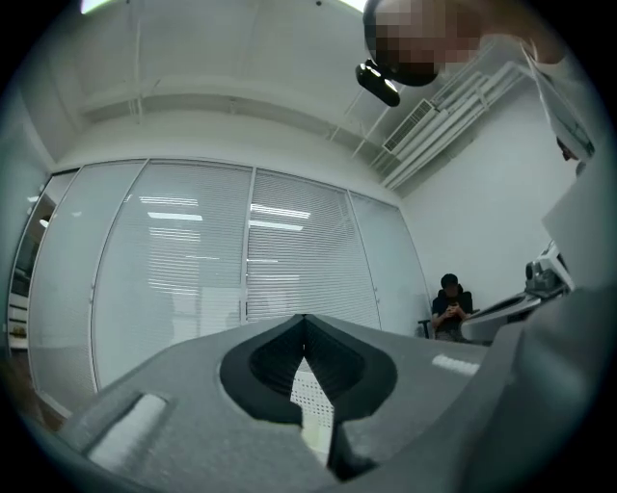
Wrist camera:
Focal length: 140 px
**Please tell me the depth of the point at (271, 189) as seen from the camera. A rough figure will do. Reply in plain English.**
The depth of the point at (271, 189) is 125cm.

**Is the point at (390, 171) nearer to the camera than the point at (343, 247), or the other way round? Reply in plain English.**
In this photo, of the point at (343, 247) and the point at (390, 171), the one closer to the camera is the point at (343, 247).

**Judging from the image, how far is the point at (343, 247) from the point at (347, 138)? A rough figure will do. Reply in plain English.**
distance from the point at (343, 247) to the point at (347, 138) is roughly 213cm

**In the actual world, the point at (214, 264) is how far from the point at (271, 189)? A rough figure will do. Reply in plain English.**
The distance of the point at (214, 264) from the point at (271, 189) is about 81cm.

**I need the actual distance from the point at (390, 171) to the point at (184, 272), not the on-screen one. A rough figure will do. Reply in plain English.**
The actual distance between the point at (390, 171) and the point at (184, 272) is close to 322cm.

